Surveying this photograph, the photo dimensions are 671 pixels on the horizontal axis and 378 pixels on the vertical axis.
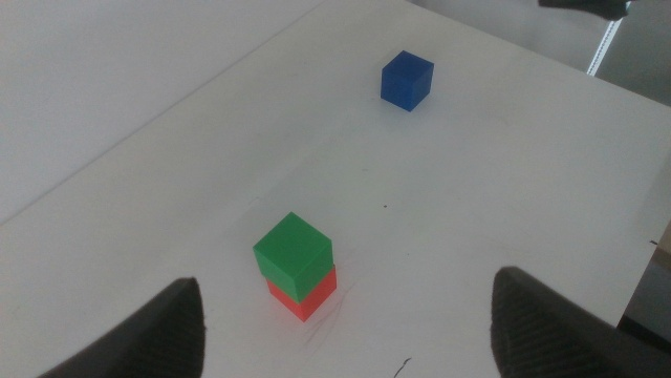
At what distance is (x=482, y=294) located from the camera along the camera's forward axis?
494 mm

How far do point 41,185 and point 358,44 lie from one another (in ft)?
1.624

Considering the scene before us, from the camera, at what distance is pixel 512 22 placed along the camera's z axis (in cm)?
86.9

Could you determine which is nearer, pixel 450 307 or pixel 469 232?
pixel 450 307

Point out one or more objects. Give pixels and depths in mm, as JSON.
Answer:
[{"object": "blue cube", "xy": [407, 80], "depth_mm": 632}]

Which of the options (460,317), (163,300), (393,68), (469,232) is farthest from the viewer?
(393,68)

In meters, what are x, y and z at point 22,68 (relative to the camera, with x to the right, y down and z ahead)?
(-0.334, -0.129, 0.499)

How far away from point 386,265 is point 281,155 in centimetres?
21.7

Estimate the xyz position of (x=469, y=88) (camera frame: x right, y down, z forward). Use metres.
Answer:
(0.185, -0.148, 0.686)

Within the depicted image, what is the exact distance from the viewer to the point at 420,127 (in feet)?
2.124

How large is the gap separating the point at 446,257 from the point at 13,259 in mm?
513

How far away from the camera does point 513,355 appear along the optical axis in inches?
4.26

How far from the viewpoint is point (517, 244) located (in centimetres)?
52.6

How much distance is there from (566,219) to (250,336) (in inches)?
14.62

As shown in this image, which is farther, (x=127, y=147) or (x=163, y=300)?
(x=127, y=147)

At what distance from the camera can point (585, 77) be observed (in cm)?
67.8

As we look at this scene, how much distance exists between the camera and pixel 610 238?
1.709 ft

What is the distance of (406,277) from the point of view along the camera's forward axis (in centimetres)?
51.3
